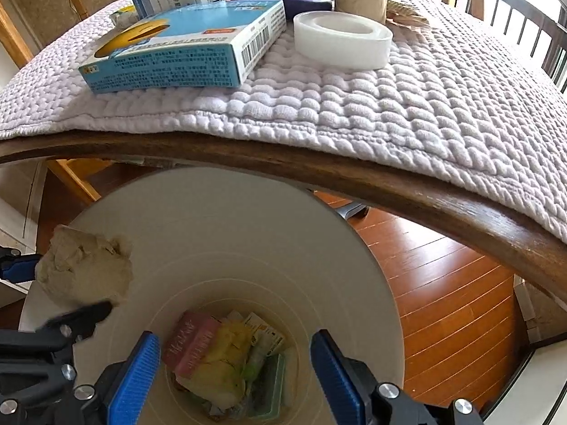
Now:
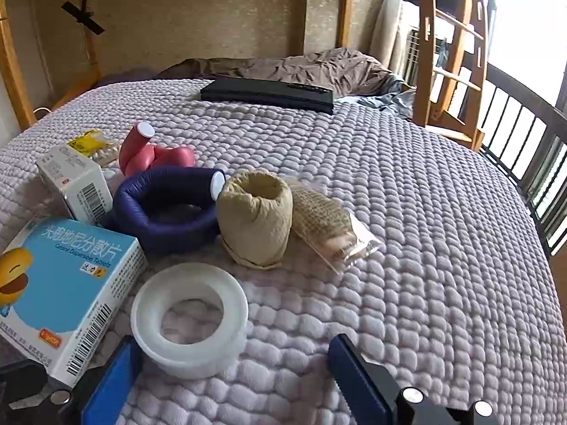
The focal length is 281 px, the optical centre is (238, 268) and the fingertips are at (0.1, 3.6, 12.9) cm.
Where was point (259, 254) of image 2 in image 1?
[374, 12]
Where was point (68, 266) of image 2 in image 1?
[220, 10]
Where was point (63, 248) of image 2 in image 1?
[204, 9]
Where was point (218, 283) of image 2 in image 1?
[356, 19]
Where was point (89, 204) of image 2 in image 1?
out of view
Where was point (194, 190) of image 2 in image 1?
out of view
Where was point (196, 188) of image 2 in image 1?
out of view
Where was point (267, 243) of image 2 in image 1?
[378, 4]
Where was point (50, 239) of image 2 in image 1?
[182, 11]
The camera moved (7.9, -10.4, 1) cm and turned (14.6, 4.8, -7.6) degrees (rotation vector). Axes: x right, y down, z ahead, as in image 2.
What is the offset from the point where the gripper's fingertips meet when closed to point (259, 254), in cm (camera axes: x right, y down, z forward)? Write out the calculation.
Same point in image 1: (374, 12)
Lens distortion: too large to triangulate
Depth by eye ≈ 13.3 cm
Right of the camera = (x - centre x) · depth / focal length = (259 - 238) · 13.3 / 281 = 1.0 cm
Down from the camera = (y - centre y) · depth / focal length = (254 - 268) · 13.3 / 281 = -0.7 cm
Offset = (right, down, depth) - fingertips = (1.0, -0.7, 13.3) - (0.1, 3.6, 12.9) = (0.9, -4.3, 0.4) cm
If I closed now, would that point be between the fingertips? no
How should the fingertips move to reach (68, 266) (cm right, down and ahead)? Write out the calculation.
Same point in image 1: (220, 10)
Lens distortion: too large to triangulate
Depth by eye ≈ 11.8 cm
Right of the camera ≈ -8.2 cm
Down from the camera ≈ -0.1 cm
Offset = (right, down, depth) - fingertips = (-8.2, -0.1, 11.8) - (0.1, 3.6, 12.9) = (-8.3, -3.7, -1.1) cm
If I closed now, would that point be between the fingertips? no
